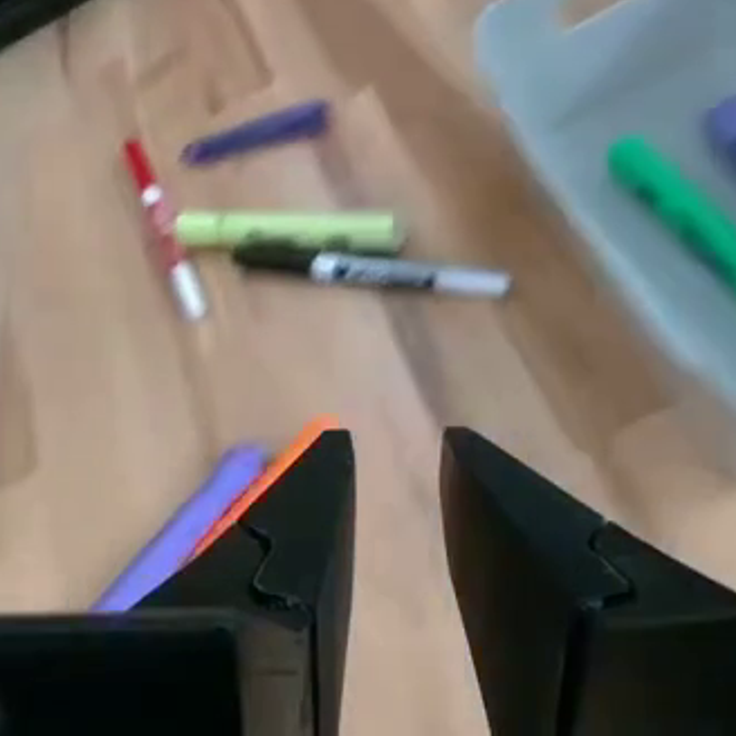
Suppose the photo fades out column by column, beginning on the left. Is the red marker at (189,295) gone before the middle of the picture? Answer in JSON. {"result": "yes"}
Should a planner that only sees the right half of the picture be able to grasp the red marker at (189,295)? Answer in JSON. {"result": "no"}
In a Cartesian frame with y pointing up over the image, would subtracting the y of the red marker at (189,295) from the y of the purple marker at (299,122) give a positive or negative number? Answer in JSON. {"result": "positive"}
